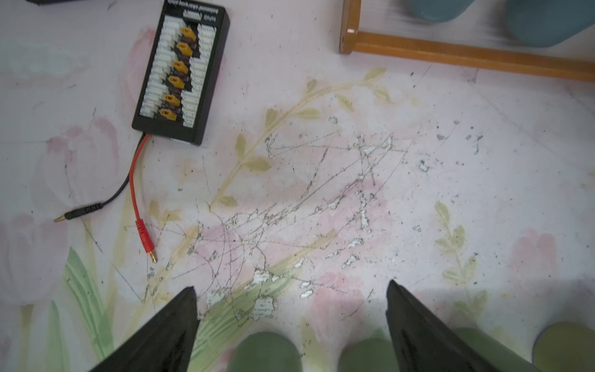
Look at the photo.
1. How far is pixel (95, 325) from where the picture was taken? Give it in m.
0.219 m.
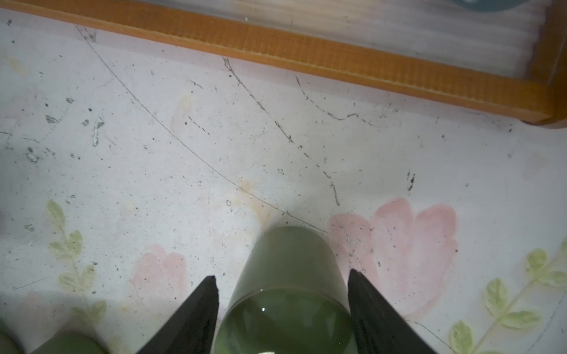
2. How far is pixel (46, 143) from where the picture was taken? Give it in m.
0.172 m.
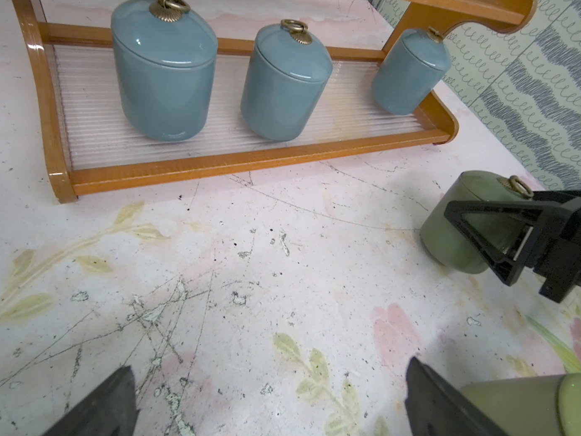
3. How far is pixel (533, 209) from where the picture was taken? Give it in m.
0.228 m.
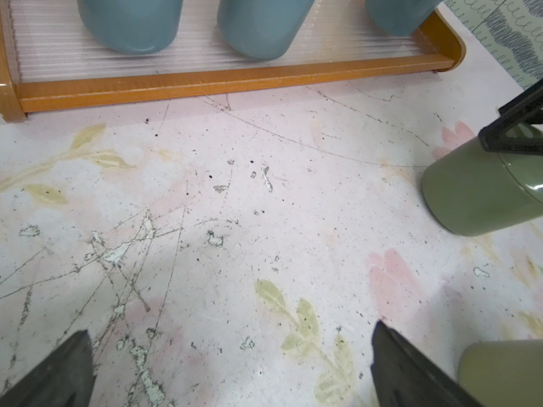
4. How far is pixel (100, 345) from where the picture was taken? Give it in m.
0.152 m.
